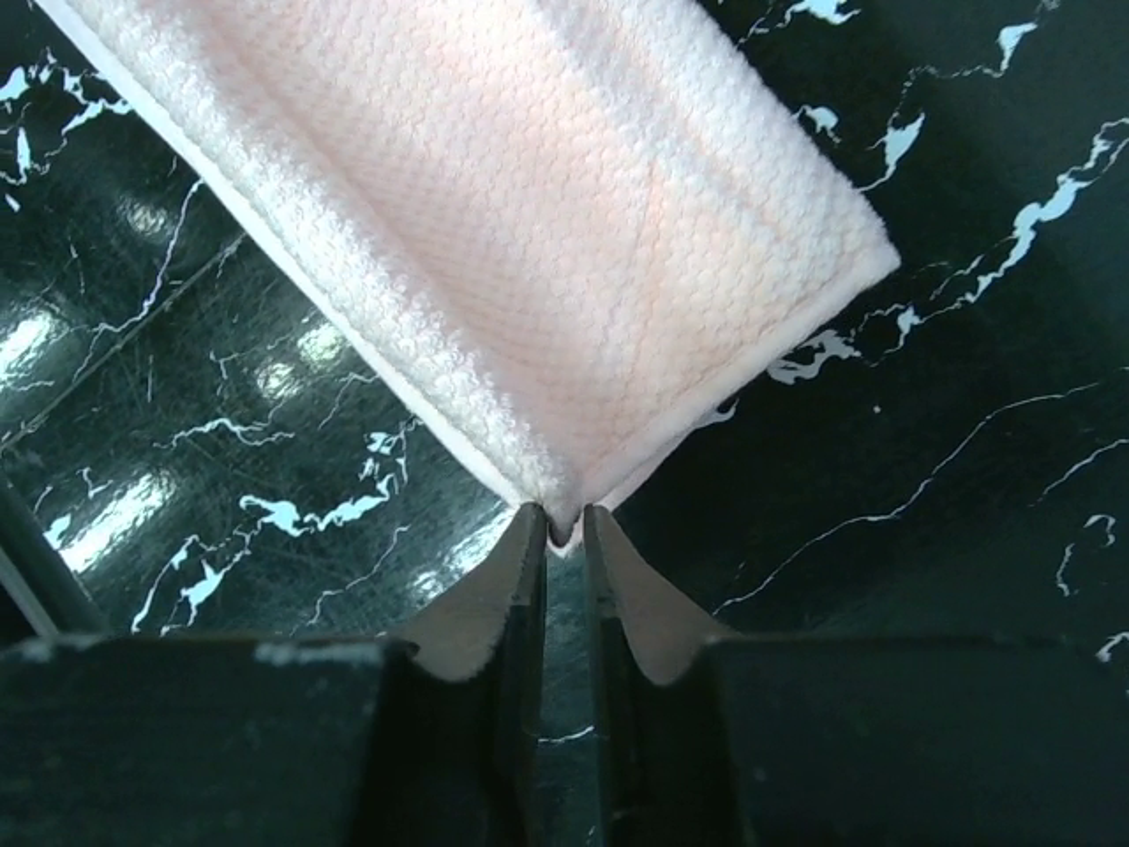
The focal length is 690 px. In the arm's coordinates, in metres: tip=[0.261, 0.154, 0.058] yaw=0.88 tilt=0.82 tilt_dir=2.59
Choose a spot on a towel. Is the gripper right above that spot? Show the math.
Towel: at (558, 212)
Spot straight below the gripper: (569, 514)
Gap right in the image ≈ -0.006 m
Gap up in the image ≈ 0.074 m
Image right, in the arm's axes = (cos(yaw), sin(yaw)) = (cos(0.88), sin(0.88)) = (0.637, 0.771)
Image up, in the arm's axes = (-sin(yaw), cos(yaw)) = (-0.771, 0.637)
Move = gap right * image right + gap up * image up = -0.006 * (0.637, 0.771) + 0.074 * (-0.771, 0.637) = (-0.061, 0.043) m
New position = tip + move = (0.261, 0.154) + (-0.061, 0.043) = (0.200, 0.197) m
Length of the move = sqrt((-0.061)^2 + 0.043^2) = 0.075 m
Lined up (within 0.02 m)? 0.075 >= 0.02, so no
